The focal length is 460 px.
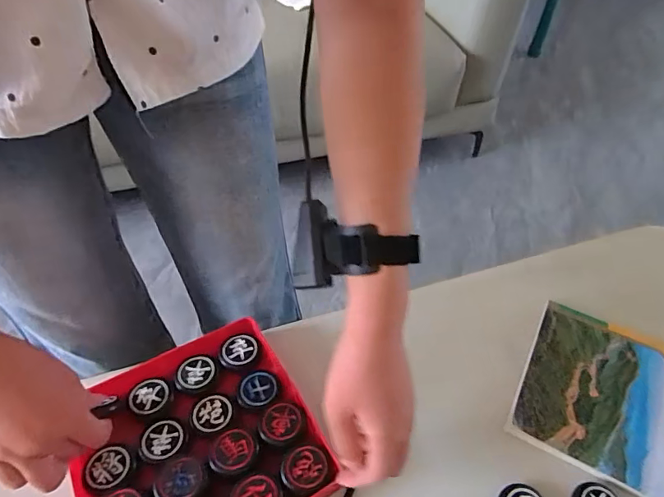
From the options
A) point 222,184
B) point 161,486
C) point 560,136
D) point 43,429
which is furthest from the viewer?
point 560,136

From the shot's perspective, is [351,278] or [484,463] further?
[484,463]

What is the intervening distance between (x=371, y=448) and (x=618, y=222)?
122.8 centimetres

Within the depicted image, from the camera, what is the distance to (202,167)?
43.1 cm

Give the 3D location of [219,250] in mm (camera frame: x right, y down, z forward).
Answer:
(-114, 3, 482)

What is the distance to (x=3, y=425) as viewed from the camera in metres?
0.327

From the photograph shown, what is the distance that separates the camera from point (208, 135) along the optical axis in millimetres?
421

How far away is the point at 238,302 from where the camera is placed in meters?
0.533

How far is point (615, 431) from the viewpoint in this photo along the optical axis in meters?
0.422

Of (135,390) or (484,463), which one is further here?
(135,390)

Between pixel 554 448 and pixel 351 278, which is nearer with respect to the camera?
pixel 351 278

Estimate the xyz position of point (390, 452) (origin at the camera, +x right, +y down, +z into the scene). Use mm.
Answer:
(44, 153, 334)

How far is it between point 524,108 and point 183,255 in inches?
65.91

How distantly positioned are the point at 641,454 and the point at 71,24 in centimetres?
56.8

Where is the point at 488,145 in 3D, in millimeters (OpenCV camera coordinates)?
(530, -343, 1547)

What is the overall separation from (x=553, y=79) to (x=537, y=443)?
1.982 meters

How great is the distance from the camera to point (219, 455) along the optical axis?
397 millimetres

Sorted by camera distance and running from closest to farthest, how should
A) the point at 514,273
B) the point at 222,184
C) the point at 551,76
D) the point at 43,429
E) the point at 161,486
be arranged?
the point at 43,429 < the point at 161,486 < the point at 222,184 < the point at 514,273 < the point at 551,76

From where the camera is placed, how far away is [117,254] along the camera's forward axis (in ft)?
1.664

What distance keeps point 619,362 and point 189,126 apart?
494 mm

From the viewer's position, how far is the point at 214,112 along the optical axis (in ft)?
1.360

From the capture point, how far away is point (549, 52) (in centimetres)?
222.1

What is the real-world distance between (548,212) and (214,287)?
3.663 ft
